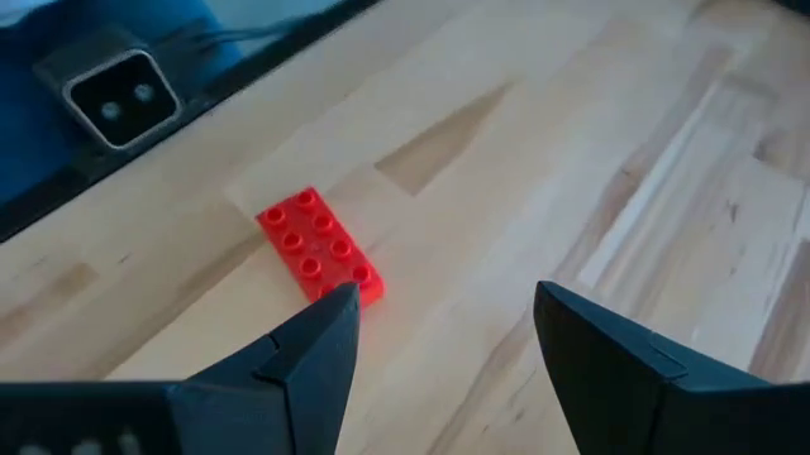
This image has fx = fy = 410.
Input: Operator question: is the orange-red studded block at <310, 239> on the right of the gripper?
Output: No
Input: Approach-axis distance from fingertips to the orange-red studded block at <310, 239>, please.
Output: 3.1 in
